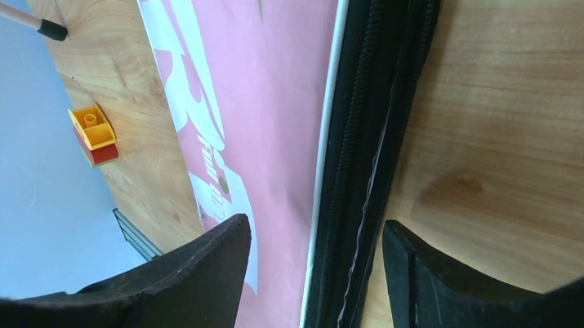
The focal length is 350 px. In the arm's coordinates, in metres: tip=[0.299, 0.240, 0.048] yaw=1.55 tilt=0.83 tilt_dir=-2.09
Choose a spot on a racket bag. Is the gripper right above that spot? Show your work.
Racket bag: pixel (272, 109)
Where the gripper would land: (314, 223)
Offset right in the picture ~ -0.023 m
Offset up in the picture ~ 0.045 m
Picture right, in the arm's axes = (cos(yaw), sin(yaw)) = (cos(1.55), sin(1.55)) = (0.021, 1.000)
Picture up, in the arm's axes = (-sin(yaw), cos(yaw)) = (-1.000, 0.021)
Move = offset right * picture right + offset up * picture up = -0.023 * (0.021, 1.000) + 0.045 * (-1.000, 0.021) = (-0.045, -0.022) m
Target = tip + move = (0.299, 0.240) + (-0.045, -0.022) = (0.254, 0.218) m
Length of the move = sqrt((-0.045)**2 + (-0.022)**2) = 0.050 m
Lined up (within 0.02 m)? 0.050 >= 0.02, so no
